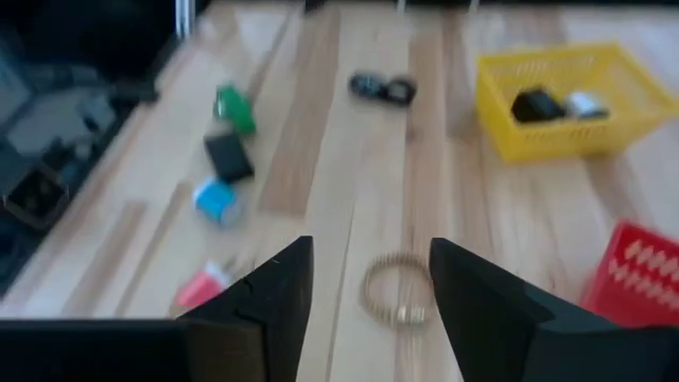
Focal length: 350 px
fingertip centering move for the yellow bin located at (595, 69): 26.9 centimetres right, 5.0 centimetres up
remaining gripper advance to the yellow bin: 30.1 centimetres
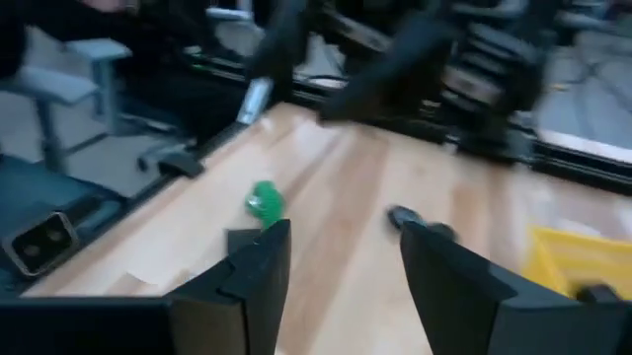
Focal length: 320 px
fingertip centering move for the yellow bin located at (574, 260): 24.1 centimetres right, 12.8 centimetres down
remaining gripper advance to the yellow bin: 16.6 centimetres
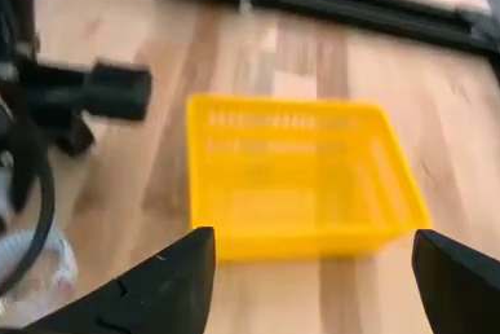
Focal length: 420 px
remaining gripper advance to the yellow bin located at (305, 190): 21.8 centimetres
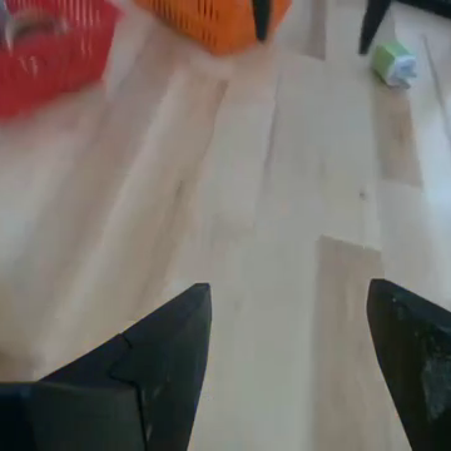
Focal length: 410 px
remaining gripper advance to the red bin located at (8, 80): 16.3 centimetres
